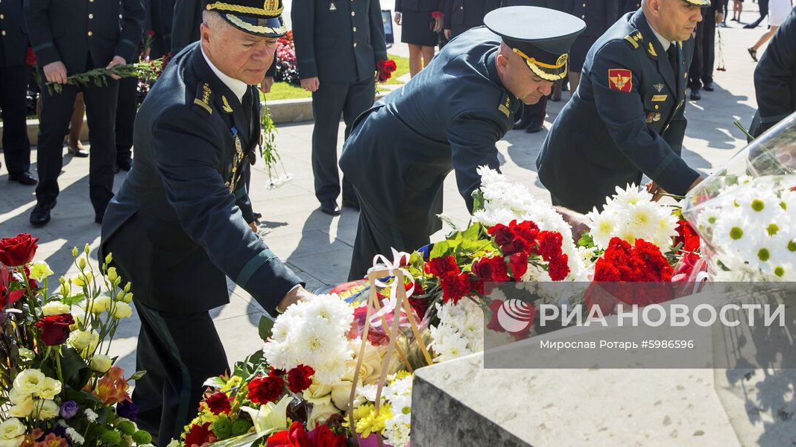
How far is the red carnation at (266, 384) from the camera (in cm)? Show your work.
Endpoints: (247, 386), (284, 386)
Physical size: about 8.6 cm
Apparent size = 284 - 247 = 37 px
Focal length: about 930 px
Distance = focal length * physical size / apparent size = 930 * 8.6 / 37 = 216.2 cm
